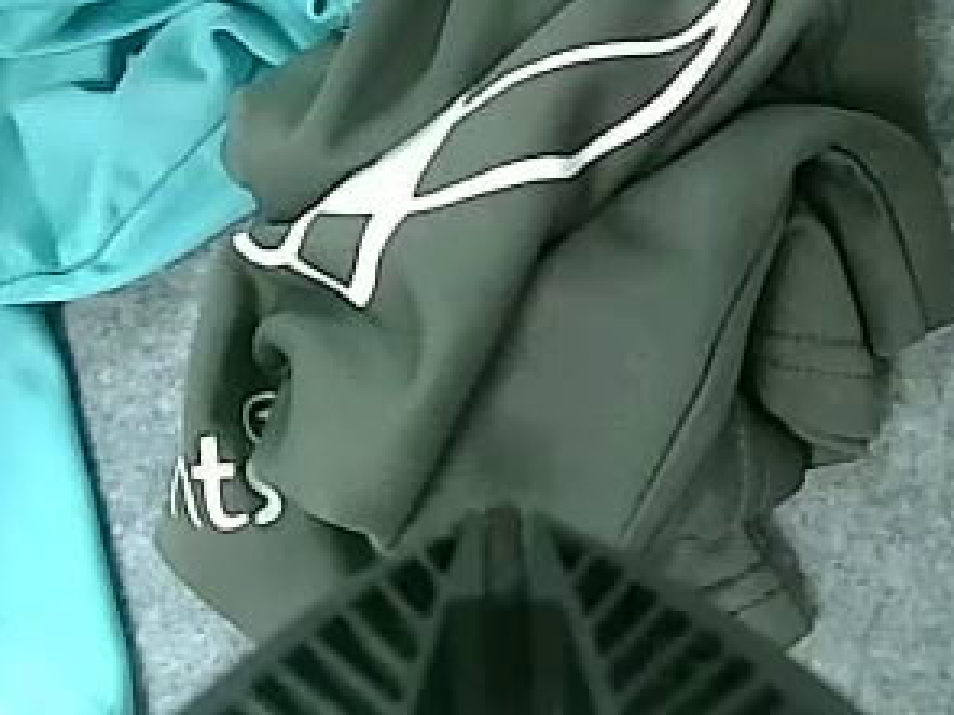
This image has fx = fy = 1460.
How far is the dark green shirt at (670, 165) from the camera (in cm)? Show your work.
Physical size: about 11.5 cm
Endpoints: (227, 155), (935, 172)
Size in the image = sqrt((935 - 227)^2 + (172 - 155)^2) = 708 px
Distance from the camera = focal length * physical size / size in the image = 1460 * 11.5 / 708 = 23.7 cm
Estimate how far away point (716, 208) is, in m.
0.23
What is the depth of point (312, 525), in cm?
23.6
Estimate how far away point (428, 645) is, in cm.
11.0
